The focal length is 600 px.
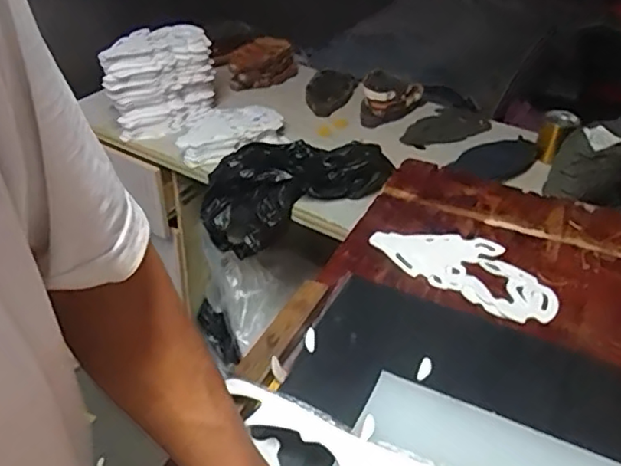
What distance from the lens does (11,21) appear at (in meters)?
0.289

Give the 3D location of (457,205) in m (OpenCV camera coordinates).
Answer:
(0.219, -0.040, 0.892)

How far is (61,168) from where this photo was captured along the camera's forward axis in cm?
32.5

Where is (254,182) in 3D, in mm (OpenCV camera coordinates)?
(-105, -95, 1120)

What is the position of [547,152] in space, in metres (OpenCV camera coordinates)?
(0.498, -0.170, 1.257)

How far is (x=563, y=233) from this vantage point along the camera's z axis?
2.744ft

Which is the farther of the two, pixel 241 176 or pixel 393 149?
pixel 393 149

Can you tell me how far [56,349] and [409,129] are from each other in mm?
1138

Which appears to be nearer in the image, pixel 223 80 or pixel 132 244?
pixel 132 244

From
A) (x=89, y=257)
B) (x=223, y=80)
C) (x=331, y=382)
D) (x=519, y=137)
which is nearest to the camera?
(x=89, y=257)

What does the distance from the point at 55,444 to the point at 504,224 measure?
0.672 meters

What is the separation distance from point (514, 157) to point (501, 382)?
76.6 cm

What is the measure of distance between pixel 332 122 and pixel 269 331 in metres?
0.843

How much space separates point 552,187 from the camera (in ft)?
3.354

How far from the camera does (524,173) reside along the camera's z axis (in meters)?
1.242

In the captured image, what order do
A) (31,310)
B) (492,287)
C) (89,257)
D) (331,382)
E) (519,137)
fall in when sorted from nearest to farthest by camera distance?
(31,310), (89,257), (331,382), (492,287), (519,137)

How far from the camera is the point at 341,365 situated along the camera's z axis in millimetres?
652

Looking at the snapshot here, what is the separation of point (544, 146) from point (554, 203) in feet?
1.451

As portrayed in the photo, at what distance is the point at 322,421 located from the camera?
546 millimetres

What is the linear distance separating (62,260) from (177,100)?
1.031 metres

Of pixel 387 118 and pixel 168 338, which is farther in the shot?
pixel 387 118

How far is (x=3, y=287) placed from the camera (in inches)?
11.32

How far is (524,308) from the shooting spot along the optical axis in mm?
712
